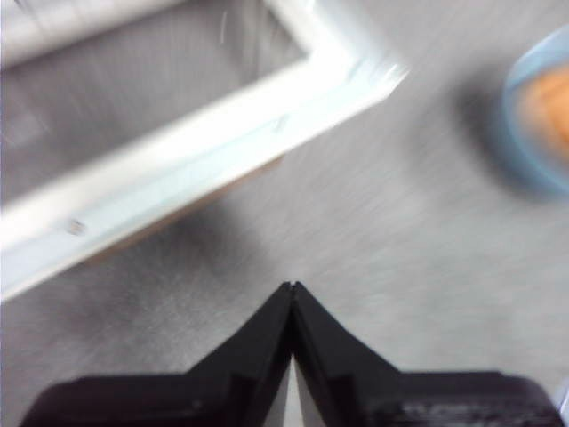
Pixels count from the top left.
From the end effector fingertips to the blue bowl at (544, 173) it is 0.23 meters.
